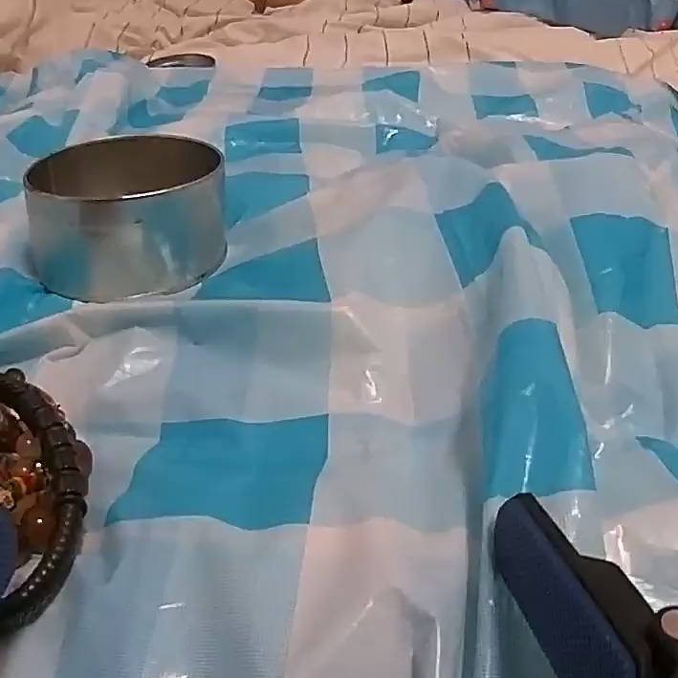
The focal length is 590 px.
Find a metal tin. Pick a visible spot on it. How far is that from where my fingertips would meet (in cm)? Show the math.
Where the fingertips would meet: at (260, 504), depth ≈ 12.9 cm
Metal tin: at (124, 223), depth ≈ 23.7 cm
Ahead = object depth − fingertip depth = 23.7 − 12.9 = 10.8 cm
Right of the fingertips ≈ -5.5 cm
Down from the fingertips ≈ -8.6 cm
Straight-line distance = √(ahead² + right² + down²) = √(10.8² + (-5.5)² + (-8.6)²) = 14.9 cm
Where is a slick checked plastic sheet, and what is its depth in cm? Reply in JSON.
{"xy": [445, 371], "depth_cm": 18.9}
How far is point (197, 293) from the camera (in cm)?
25.2
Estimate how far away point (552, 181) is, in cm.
24.5
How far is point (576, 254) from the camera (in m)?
0.218
